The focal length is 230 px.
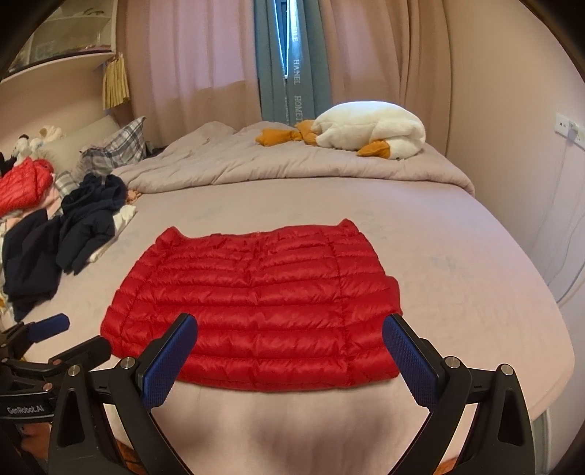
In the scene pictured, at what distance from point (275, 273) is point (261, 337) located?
3.55 inches

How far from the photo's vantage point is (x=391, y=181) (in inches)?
28.46

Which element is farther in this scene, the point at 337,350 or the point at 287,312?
the point at 287,312

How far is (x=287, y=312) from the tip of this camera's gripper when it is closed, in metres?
0.13

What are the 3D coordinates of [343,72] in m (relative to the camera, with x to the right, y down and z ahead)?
(0.314, -1.087, 1.034)

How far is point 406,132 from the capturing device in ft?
2.29

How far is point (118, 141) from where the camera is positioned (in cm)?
90.1

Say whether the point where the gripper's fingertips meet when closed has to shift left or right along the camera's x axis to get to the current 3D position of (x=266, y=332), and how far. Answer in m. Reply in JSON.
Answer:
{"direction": "left", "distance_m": 0.029}

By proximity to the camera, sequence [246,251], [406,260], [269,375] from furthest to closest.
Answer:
[406,260] > [246,251] > [269,375]

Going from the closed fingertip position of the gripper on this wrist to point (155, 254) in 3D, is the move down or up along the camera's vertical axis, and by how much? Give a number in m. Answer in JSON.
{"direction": "up", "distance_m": 0.030}

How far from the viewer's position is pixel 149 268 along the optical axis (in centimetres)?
32.3

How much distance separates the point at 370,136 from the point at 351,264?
67.5 centimetres

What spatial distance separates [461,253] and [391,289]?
306 mm

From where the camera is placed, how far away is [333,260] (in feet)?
1.01

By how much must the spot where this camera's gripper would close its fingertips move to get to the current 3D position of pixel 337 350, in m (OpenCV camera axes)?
(0.049, 0.072, 0.097)

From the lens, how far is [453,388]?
49 mm

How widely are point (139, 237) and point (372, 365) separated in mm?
672

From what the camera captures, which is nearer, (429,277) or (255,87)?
(429,277)

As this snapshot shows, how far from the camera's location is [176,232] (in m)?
0.41

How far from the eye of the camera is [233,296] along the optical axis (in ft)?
0.89

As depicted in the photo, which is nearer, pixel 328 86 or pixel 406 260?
pixel 406 260

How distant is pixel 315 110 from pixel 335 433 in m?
1.54

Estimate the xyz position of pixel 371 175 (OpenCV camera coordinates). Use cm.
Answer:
(28.3, -26.7, 73.9)

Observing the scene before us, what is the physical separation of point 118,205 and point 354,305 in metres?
0.87

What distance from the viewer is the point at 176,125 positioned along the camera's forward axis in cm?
129.0

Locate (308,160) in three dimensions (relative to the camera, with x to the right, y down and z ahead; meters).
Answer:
(0.060, -0.325, 0.764)

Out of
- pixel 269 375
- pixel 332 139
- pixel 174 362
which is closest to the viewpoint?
pixel 174 362
